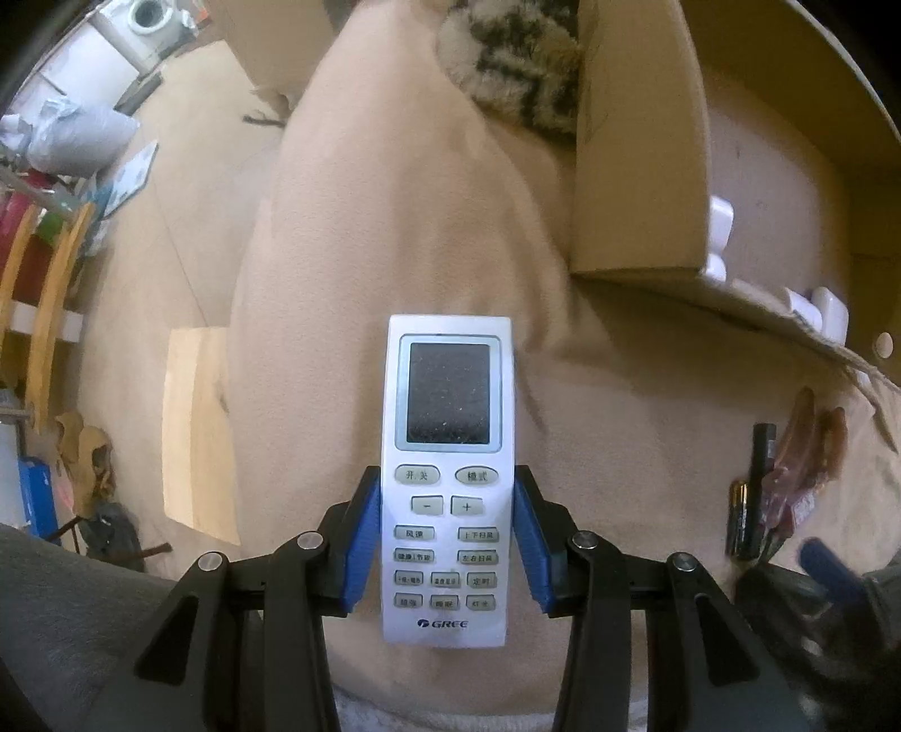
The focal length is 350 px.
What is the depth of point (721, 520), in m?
0.129
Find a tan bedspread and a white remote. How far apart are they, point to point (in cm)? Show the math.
Tan bedspread: at (405, 201), depth ≈ 14.4 cm
White remote: at (449, 367), depth ≈ 11.4 cm
Offset across the image ≈ 8.1 cm
Depth offset = 14.4 - 11.4 = 3.0 cm
Straight-line distance = sqrt(offset across the image^2 + depth offset^2) = sqrt(8.1^2 + 3.0^2) = 8.6 cm
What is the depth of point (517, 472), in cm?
11.0
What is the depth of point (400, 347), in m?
0.116
